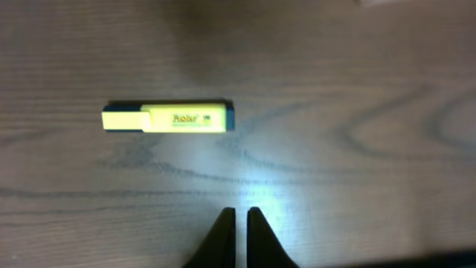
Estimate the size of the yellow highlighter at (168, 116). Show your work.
Real size: about 11.5 cm
Edges: (101, 116), (234, 116)
Size in the image = 234 - 101 = 133 px
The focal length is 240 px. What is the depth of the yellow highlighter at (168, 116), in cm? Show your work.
Distance from the camera = focal length * real size / size in the image = 240 * 11.5 / 133 = 20.8 cm
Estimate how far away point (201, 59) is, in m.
0.21
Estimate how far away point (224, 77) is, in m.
0.22
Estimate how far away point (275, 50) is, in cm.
21.8
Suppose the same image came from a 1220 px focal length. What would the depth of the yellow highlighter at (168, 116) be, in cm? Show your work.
Distance from the camera = focal length * real size / size in the image = 1220 * 11.5 / 133 = 105.5 cm
